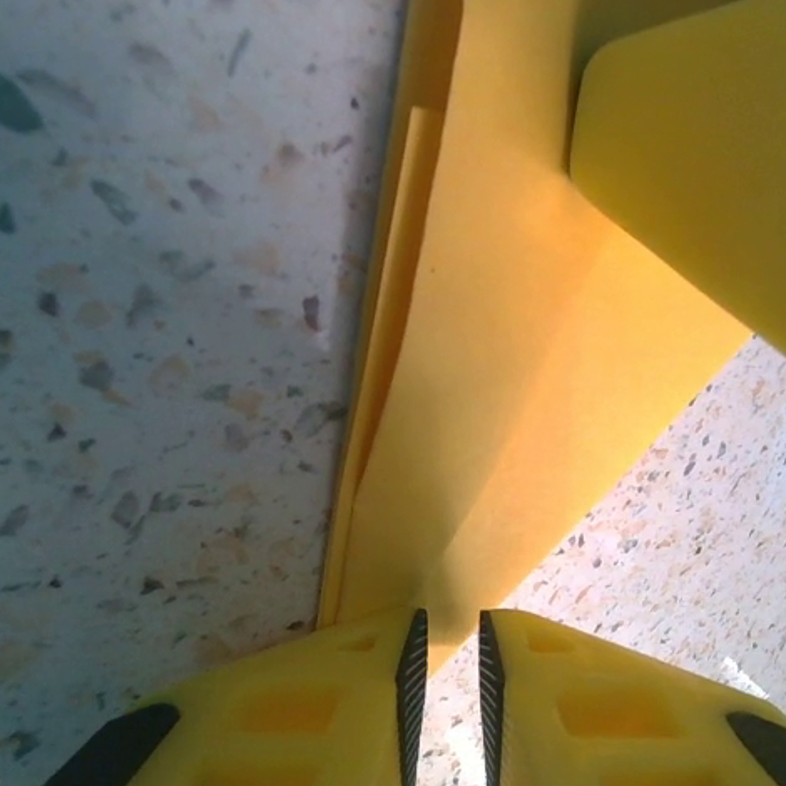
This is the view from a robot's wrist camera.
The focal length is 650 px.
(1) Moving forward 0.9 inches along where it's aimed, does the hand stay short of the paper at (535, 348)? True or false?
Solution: False
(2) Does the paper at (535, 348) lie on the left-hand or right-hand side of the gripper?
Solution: Right
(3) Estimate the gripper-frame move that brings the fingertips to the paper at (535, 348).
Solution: 0.4 inches to the right, 1.6 inches up and 0.4 inches forward
